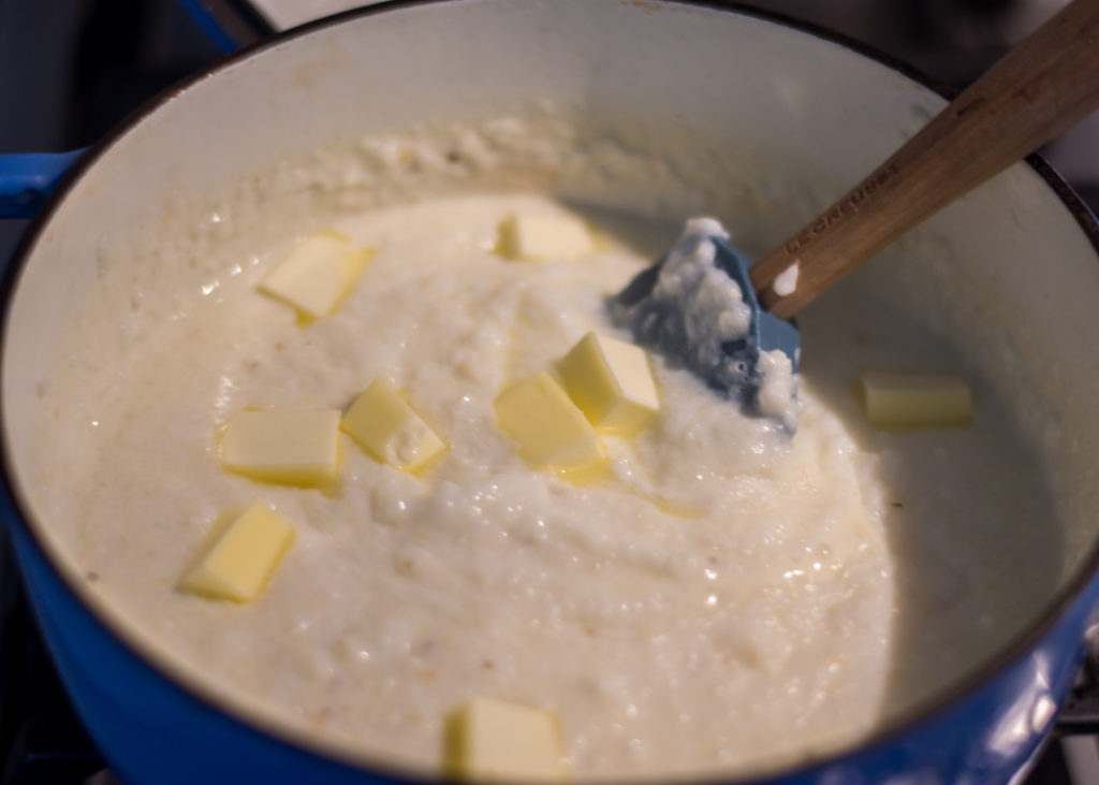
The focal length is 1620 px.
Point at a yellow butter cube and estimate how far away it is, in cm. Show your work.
Pixel: (504, 743)
Edges: (448, 735), (562, 752)
Size in pixels = sqrt((562 - 448)^2 + (752 - 735)^2) = 115 px
Actual size ≈ 2.4 cm
Distance from the camera = focal length * actual size / size in pixels = 1620 * 2.4 / 115 = 33.8 cm
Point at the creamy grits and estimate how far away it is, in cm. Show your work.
Pixel: (531, 557)
Edges: (46, 442), (1046, 589)
Size in pixels = sqrt((1046 - 46)^2 + (589 - 442)^2) = 1011 px
Actual size ≈ 24.3 cm
Distance from the camera = focal length * actual size / size in pixels = 1620 * 24.3 / 1011 = 38.9 cm
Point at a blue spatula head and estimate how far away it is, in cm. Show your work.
Pixel: (714, 321)
Edges: (658, 262), (790, 426)
Size in pixels = sqrt((790 - 658)^2 + (426 - 262)^2) = 211 px
Actual size ≈ 5.4 cm
Distance from the camera = focal length * actual size / size in pixels = 1620 * 5.4 / 211 = 41.5 cm
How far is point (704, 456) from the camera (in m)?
0.405
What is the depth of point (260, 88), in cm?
42.4
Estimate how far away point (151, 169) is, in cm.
40.8
